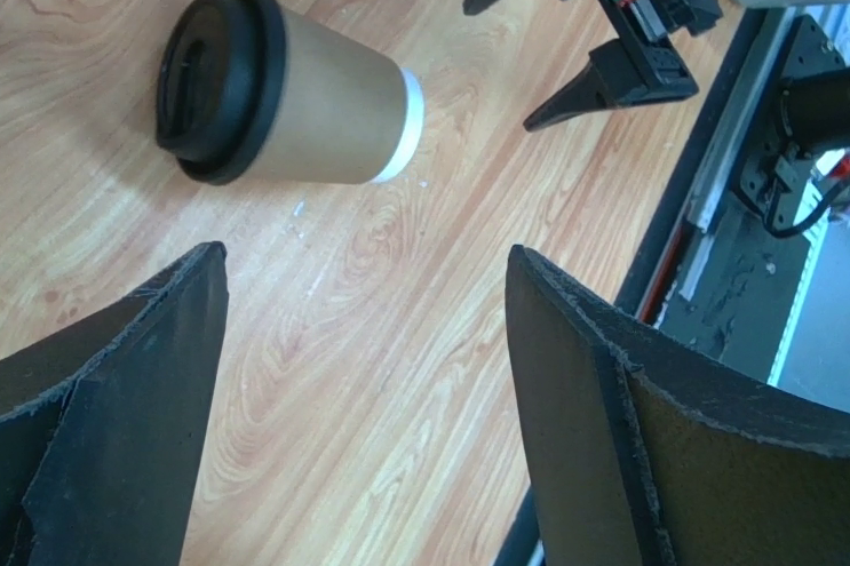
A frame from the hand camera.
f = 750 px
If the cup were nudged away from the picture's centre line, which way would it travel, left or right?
left
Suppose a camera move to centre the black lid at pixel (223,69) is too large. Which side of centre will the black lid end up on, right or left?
right
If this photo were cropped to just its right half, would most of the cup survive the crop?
no
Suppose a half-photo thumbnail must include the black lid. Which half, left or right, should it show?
left
